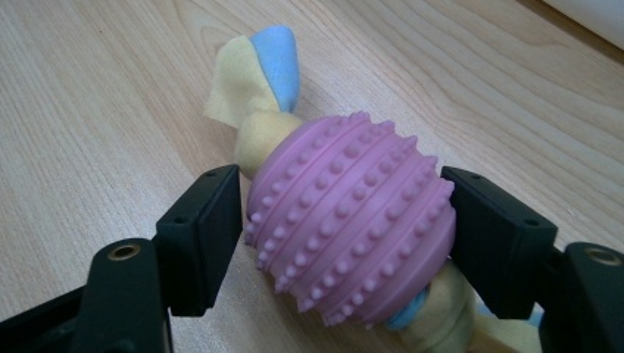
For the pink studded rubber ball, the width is 4.5 cm.
